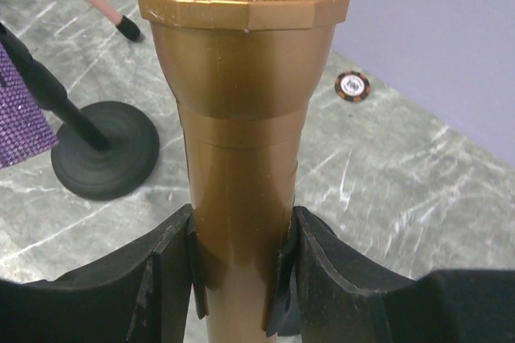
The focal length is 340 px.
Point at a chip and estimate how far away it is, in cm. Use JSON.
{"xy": [352, 83], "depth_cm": 39.2}
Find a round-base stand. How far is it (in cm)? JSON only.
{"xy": [102, 174], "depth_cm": 34.1}
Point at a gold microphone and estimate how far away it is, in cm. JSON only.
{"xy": [243, 34], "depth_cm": 7.4}
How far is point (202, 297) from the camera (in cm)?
13.7
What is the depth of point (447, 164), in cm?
36.0
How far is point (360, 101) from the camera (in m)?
0.385
